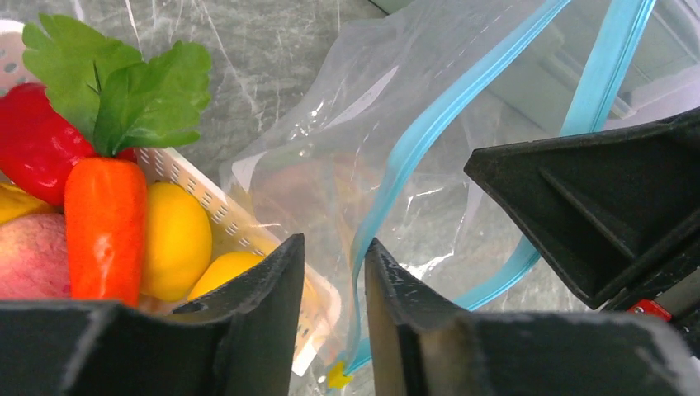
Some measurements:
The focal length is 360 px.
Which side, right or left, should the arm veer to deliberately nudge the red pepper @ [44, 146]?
left

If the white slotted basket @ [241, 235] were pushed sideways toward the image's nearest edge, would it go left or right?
left

